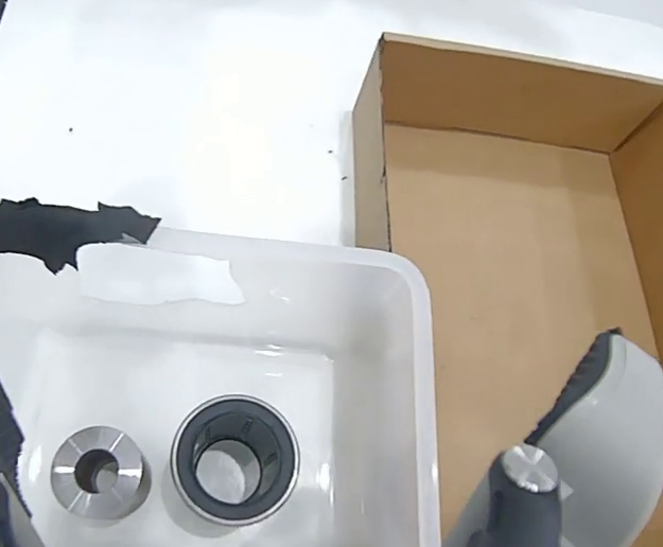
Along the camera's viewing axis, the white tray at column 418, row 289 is 21.8 cm out.
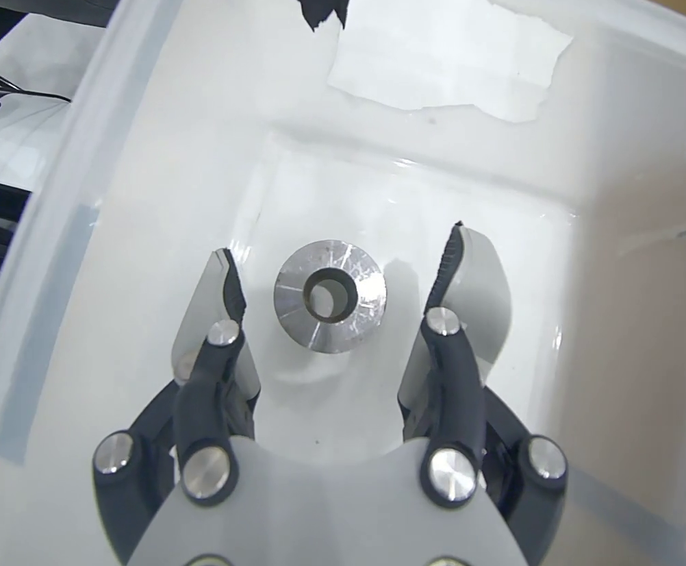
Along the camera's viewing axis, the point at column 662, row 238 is 12.1 cm out.
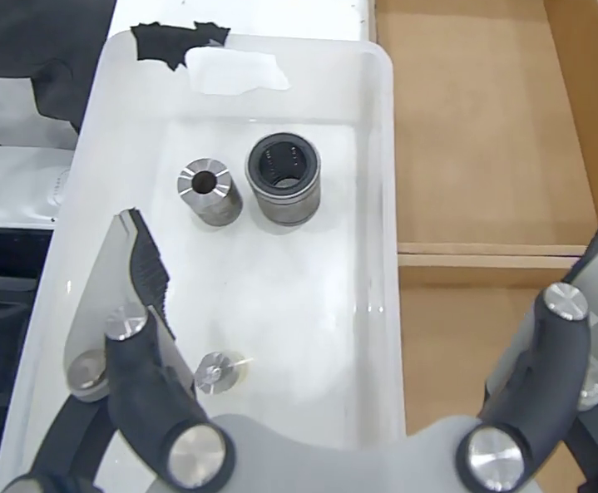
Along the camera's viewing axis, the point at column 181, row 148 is 36.2 cm out.
